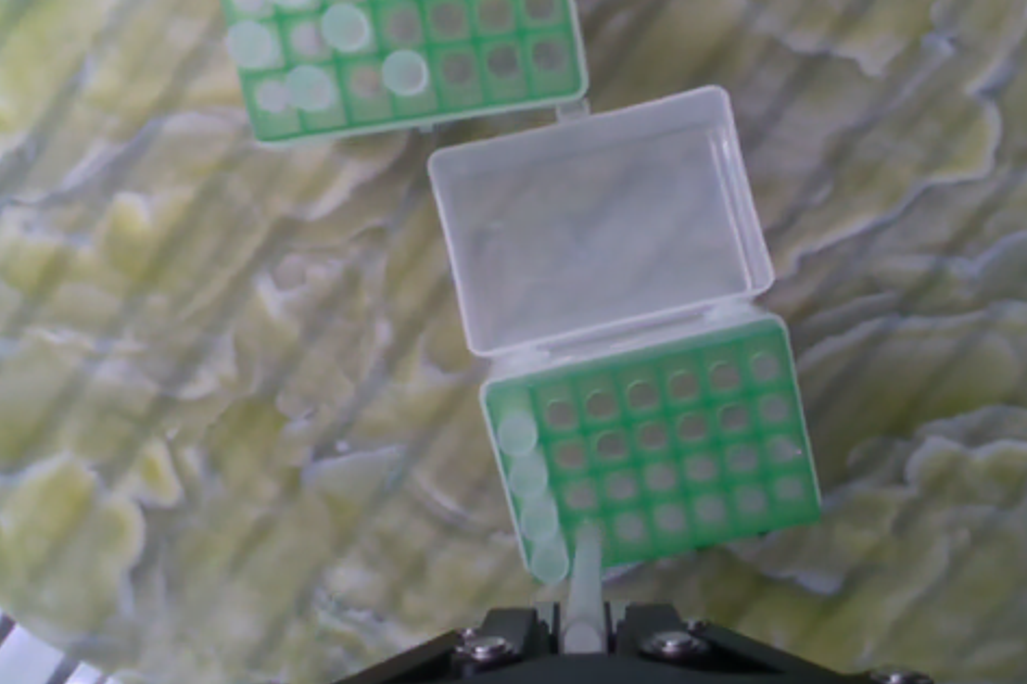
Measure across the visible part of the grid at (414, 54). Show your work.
Physical size: about 12.3 cm
Edges: (231, 54), (582, 54)
Apparent size = 582 - 231 = 351 px
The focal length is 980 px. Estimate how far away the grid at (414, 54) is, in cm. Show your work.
Distance from the camera = focal length * physical size / apparent size = 980 * 12.3 / 351 = 34.3 cm
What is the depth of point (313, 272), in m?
0.50
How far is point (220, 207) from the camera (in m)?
0.49
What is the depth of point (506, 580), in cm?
54.3
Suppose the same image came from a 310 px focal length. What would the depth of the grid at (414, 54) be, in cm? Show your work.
Distance from the camera = focal length * physical size / apparent size = 310 * 12.3 / 351 = 10.9 cm
